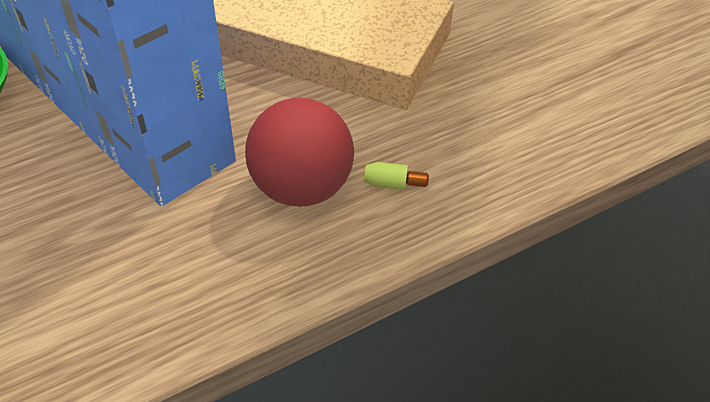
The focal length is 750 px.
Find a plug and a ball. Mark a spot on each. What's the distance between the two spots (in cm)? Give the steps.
Plug: pixel (393, 176), depth ≈ 46.7 cm
Ball: pixel (299, 152), depth ≈ 42.0 cm
Offset in the image plane ≈ 5.6 cm
Depth offset = 46.7 − 42.0 = 4.7 cm
Distance = √(offset in the image plane² + depth offset²) = √(5.6² + 4.7²) = 7.3 cm
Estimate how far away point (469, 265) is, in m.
0.459
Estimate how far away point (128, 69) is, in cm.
38.4
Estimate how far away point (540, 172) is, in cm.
49.1
